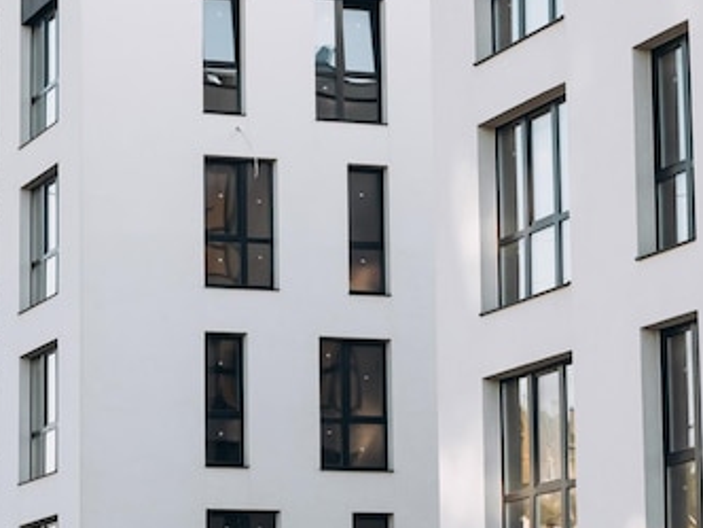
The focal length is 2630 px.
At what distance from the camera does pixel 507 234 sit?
27.0m

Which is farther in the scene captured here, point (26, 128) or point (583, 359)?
point (26, 128)

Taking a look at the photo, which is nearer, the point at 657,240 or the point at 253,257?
the point at 657,240

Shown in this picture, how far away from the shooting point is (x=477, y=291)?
27156mm

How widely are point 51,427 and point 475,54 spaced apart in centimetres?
1128

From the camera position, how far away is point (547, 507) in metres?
25.9

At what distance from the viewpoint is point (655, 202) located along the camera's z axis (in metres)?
24.5

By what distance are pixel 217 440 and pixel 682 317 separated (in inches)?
515

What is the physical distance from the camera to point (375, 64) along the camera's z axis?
37038 mm

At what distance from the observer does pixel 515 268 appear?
88.2ft

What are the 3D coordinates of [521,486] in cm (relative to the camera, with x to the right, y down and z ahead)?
(171, 223, 2641)

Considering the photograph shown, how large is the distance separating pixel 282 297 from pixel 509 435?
9.80m

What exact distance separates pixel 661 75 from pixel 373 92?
42.0ft

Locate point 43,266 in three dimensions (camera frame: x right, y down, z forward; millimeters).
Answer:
(-4357, 30, 37111)

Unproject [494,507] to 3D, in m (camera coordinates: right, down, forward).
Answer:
(1.45, 2.47, 26.70)

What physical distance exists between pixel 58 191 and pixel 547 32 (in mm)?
11734

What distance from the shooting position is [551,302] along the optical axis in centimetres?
2583

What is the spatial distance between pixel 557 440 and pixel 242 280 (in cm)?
1097

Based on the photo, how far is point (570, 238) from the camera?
25.6m

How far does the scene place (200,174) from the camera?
117 feet
